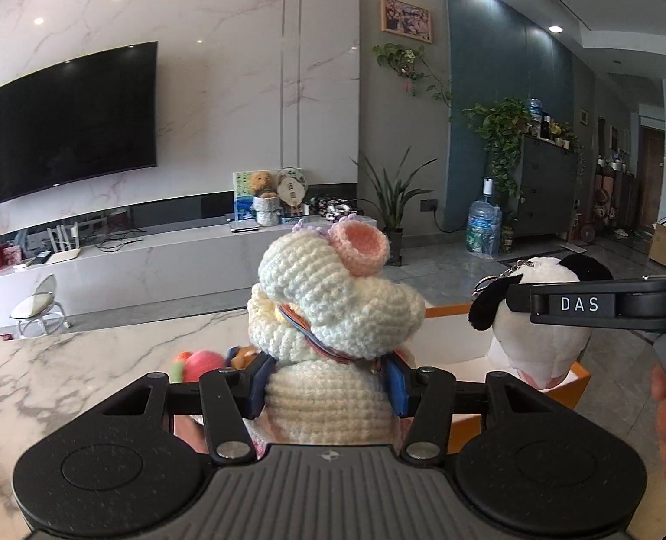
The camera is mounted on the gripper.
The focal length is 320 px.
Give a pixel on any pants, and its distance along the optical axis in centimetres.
I can't see the pants here.

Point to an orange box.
[581, 382]

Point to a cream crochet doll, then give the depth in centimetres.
[328, 319], 10.6 cm

